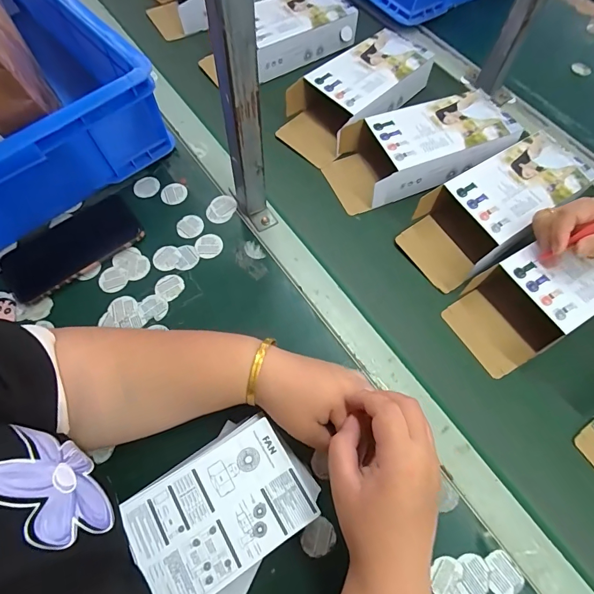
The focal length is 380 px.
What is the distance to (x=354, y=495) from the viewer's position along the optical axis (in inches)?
10.69

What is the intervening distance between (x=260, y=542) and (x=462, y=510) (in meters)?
0.189

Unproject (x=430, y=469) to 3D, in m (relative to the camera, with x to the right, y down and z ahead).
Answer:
(0.096, 0.124, 0.272)

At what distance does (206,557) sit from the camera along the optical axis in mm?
297

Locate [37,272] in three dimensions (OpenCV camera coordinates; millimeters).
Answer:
(-308, -29, 447)

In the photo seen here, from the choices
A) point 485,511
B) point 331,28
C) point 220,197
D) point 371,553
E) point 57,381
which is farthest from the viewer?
point 331,28

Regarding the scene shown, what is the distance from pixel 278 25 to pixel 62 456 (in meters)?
0.621

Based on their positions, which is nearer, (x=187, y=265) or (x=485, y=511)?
(x=485, y=511)

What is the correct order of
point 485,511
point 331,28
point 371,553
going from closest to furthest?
point 371,553, point 485,511, point 331,28

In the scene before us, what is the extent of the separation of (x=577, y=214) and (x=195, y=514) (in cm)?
44.7

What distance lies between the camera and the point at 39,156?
390 mm

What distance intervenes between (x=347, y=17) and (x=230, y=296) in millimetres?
490

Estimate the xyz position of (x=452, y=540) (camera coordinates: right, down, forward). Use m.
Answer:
(0.140, 0.220, 0.339)

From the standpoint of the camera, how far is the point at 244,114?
13.87 inches

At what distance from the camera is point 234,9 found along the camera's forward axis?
0.275 meters

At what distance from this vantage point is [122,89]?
0.400 metres

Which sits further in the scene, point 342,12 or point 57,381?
point 342,12

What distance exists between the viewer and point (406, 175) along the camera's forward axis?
47.3 cm

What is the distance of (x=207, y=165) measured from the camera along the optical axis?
513 millimetres

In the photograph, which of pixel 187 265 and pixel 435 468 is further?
pixel 187 265

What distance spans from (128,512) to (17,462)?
115mm

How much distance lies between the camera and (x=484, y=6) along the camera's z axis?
72.8cm

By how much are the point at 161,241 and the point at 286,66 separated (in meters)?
0.350
